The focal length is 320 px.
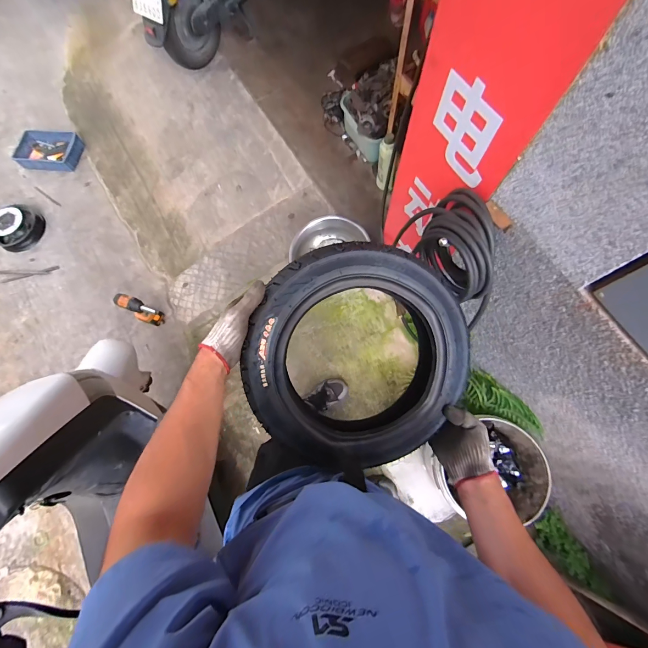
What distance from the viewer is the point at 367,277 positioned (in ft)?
1.65

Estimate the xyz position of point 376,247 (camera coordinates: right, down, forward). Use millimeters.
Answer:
(83, -122, 512)

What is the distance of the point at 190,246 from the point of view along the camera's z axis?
1827 mm

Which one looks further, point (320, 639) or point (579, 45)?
point (579, 45)

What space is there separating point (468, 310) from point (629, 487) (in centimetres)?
57.1

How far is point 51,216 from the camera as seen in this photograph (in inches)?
84.77

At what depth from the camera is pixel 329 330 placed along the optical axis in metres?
1.51

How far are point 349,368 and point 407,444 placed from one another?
90.6 cm

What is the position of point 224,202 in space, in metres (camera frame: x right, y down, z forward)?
(-0.559, -0.680, 1.810)

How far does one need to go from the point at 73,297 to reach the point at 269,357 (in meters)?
2.05

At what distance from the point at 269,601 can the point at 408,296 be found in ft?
1.37

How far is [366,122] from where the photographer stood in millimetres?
1593

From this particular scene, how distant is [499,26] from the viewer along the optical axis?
1.606 feet

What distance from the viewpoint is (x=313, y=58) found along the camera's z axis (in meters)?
2.25

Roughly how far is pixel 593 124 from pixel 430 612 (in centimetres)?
60.5

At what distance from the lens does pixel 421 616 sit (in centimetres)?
19.7

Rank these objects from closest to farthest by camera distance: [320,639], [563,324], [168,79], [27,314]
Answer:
[320,639] < [563,324] < [27,314] < [168,79]

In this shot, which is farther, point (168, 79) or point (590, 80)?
point (168, 79)

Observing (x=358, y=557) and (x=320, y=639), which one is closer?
(x=320, y=639)

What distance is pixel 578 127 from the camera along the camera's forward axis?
46.7cm

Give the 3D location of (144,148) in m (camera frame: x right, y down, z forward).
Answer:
(-1.169, -1.144, 2.102)

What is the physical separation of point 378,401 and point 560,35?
4.128 feet

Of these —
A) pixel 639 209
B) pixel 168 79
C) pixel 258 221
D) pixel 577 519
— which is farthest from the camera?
pixel 168 79
